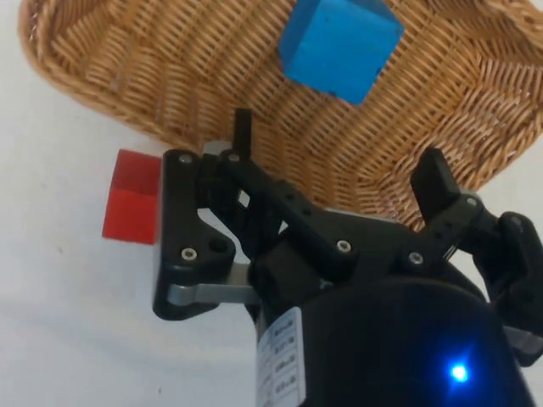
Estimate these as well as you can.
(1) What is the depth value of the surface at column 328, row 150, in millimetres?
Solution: About 390 millimetres
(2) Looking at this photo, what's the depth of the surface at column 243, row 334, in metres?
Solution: About 0.556 metres
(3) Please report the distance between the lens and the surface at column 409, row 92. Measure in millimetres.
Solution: About 363 millimetres
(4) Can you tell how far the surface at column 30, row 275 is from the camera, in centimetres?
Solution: About 46.8 centimetres
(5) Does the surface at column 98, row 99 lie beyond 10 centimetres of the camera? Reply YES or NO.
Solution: YES
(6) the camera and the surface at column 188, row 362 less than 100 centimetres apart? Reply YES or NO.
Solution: YES
